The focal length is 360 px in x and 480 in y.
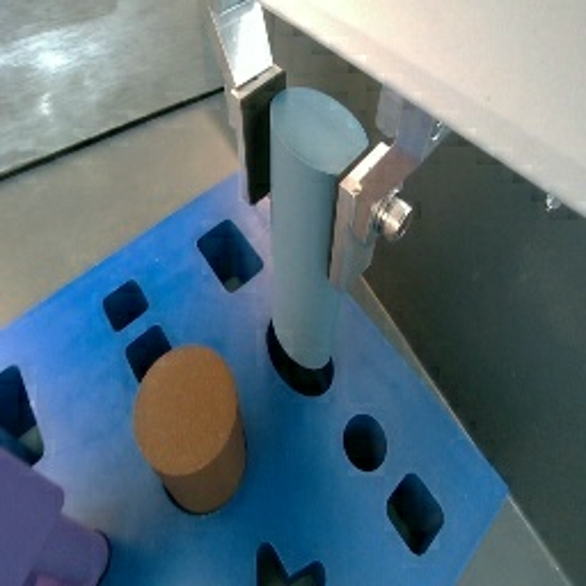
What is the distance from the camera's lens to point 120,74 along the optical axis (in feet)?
1.191

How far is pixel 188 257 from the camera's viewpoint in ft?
0.772

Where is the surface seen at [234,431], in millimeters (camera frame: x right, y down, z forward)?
(-20, 41, 139)

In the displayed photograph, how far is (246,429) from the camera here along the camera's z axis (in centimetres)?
18.7

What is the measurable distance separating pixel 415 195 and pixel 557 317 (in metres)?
0.099

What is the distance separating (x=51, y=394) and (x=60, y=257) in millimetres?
136

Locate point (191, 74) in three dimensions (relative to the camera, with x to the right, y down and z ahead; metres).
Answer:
(-0.104, -0.179, 0.388)

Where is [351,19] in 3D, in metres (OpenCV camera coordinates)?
(0.015, -0.047, 0.081)

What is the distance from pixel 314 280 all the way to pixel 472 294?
0.428ft

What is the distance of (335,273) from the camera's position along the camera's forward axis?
0.133 metres

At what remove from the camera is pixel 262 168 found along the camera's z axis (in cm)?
14.2

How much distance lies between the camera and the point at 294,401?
19.4 cm

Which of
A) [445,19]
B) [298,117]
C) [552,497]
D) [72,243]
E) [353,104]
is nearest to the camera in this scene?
[445,19]

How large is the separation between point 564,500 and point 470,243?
0.391 feet

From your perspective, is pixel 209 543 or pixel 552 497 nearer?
pixel 209 543

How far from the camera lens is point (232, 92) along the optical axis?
0.125 metres

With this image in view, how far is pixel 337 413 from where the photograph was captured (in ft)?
0.630

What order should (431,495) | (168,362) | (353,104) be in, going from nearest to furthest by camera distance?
(168,362) → (431,495) → (353,104)

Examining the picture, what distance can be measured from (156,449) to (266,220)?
0.150 meters

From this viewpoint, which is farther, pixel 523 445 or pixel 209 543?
pixel 523 445

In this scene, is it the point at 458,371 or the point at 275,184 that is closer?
the point at 275,184

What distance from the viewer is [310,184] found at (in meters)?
0.115

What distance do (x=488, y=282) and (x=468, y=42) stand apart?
17.4 centimetres
